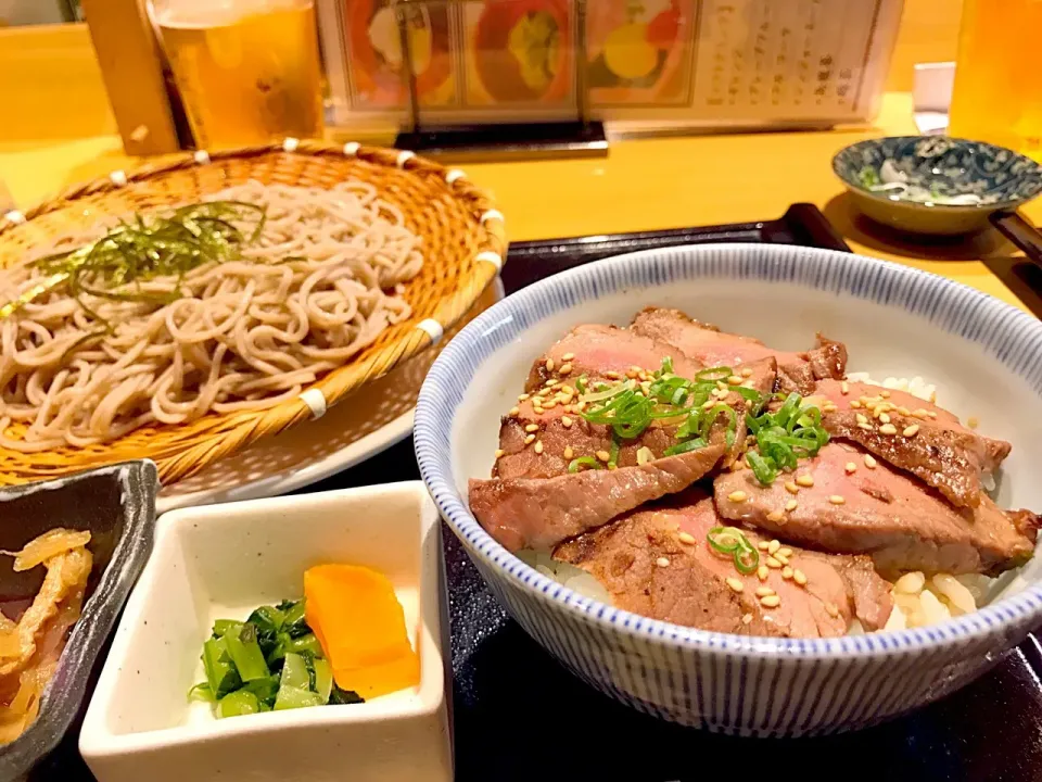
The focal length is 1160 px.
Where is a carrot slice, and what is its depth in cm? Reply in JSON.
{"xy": [360, 629], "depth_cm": 27.2}
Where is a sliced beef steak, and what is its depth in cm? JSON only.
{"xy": [703, 578], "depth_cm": 23.5}
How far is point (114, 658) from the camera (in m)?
0.25
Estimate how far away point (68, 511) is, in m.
0.29
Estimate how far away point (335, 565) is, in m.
0.30
